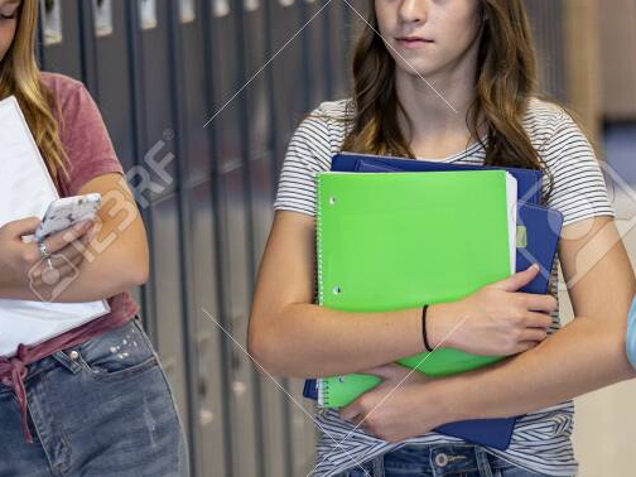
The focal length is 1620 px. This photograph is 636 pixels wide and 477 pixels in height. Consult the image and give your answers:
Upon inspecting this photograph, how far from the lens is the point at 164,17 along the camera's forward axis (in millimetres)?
3649

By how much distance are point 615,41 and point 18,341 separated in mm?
14004

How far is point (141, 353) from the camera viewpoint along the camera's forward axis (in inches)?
85.9

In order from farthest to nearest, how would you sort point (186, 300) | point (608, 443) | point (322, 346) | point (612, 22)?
point (612, 22)
point (608, 443)
point (186, 300)
point (322, 346)

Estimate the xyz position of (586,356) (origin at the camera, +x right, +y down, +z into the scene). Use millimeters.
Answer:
(298, 131, 1809)

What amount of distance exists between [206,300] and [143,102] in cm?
68

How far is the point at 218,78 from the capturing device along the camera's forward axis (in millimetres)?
4014

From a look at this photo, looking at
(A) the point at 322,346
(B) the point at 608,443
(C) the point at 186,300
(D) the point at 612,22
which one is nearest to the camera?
(A) the point at 322,346

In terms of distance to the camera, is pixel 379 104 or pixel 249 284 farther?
pixel 249 284

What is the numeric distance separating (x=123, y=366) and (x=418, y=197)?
0.54 metres

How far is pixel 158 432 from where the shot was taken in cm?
215

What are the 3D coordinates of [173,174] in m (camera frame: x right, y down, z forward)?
(-0.33, -0.15, 3.69)

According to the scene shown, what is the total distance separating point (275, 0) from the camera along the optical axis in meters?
4.54

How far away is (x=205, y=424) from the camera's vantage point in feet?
12.9

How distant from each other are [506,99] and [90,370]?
0.65m

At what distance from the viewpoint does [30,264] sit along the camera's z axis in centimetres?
190

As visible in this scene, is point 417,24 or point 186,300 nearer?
point 417,24

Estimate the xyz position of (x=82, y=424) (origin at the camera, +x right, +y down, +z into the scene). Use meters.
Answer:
(-0.30, 0.24, 2.09)

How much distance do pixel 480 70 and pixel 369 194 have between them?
0.75 feet

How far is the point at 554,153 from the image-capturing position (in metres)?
1.89

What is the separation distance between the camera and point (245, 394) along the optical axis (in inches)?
168

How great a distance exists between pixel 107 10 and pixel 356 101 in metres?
1.44
